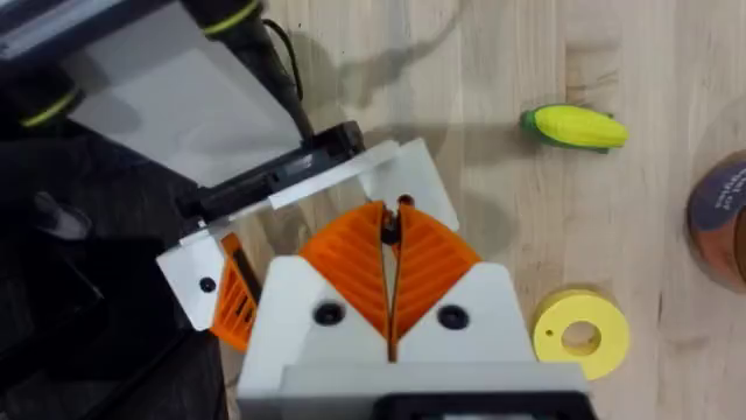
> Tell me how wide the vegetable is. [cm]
Maybe 3.5 cm.
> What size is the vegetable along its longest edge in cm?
around 9.1 cm
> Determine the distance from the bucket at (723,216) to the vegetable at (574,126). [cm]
It's about 13.5 cm.
